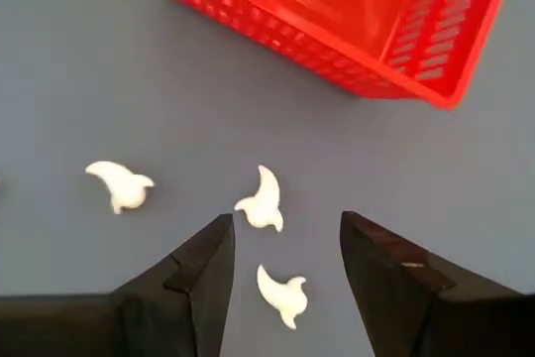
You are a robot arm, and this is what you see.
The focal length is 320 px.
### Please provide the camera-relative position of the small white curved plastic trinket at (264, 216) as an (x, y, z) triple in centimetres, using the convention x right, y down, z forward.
(0.5, 2.0, 17.4)

